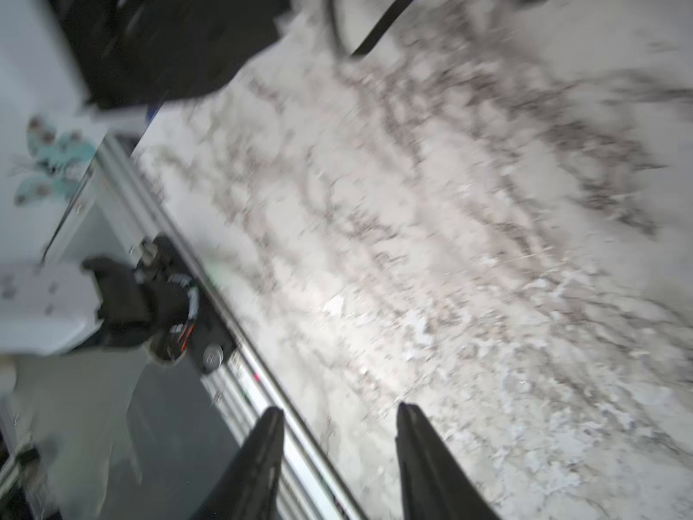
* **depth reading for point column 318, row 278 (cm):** 35.3
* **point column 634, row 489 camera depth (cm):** 25.9
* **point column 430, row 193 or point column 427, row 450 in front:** point column 427, row 450
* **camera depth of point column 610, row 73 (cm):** 26.8
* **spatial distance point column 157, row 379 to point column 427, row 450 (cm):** 47.9
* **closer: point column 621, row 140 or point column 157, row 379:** point column 621, row 140
